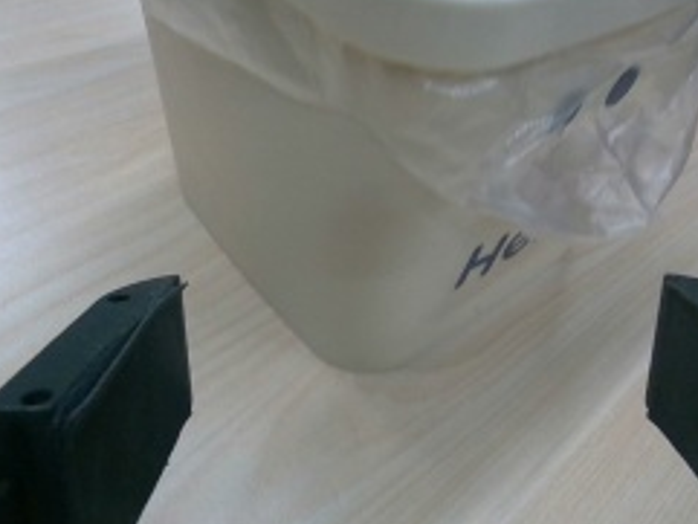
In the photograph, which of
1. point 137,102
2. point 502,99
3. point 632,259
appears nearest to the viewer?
point 502,99

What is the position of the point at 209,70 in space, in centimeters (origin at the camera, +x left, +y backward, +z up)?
(4.2, -19.2, 5.8)

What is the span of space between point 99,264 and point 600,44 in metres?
0.20

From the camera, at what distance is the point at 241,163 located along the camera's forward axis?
8.08 inches

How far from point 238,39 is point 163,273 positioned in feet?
0.39

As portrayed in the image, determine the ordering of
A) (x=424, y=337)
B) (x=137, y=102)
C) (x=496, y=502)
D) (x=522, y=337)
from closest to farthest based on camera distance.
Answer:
1. (x=496, y=502)
2. (x=424, y=337)
3. (x=522, y=337)
4. (x=137, y=102)

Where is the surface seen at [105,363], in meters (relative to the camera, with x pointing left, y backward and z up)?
(0.029, -0.075, -0.012)

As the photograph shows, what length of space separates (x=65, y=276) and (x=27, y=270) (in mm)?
14

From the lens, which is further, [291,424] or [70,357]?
[291,424]

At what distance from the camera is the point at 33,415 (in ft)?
0.21

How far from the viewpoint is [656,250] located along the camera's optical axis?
0.29 meters

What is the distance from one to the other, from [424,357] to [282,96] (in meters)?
0.12

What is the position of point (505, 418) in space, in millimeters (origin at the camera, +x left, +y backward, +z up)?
(-57, -224, -56)

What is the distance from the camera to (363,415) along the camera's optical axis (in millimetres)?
220

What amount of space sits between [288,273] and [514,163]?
0.303ft

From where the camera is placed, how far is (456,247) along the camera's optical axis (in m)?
0.19

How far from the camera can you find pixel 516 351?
24.3 cm

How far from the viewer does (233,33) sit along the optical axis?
0.16m

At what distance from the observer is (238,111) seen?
189mm

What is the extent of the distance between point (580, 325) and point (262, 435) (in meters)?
0.14

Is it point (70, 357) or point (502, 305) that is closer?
point (70, 357)

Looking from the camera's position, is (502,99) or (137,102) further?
(137,102)

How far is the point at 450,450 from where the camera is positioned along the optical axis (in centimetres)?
21.4
